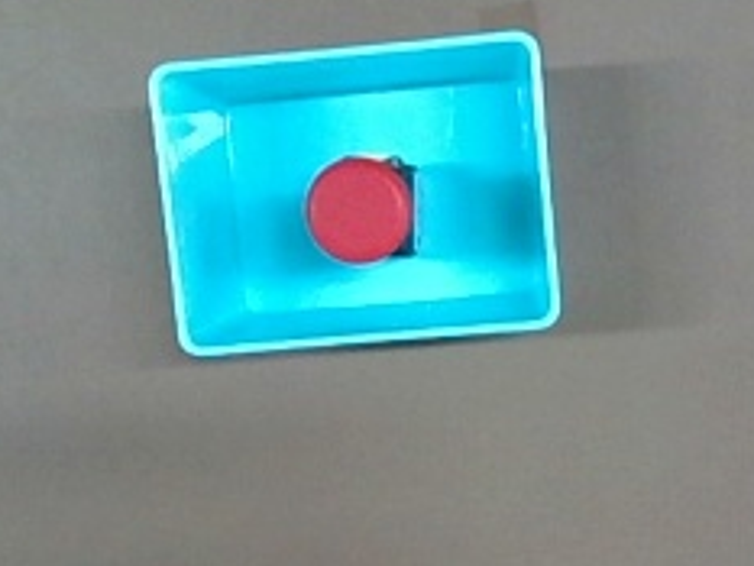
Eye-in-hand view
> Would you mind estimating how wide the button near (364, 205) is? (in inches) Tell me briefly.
Edge to edge, the button near (364, 205) spans 1.6 in.
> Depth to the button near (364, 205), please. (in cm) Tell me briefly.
Looking through the camera, the button near (364, 205) is about 45.3 cm away.
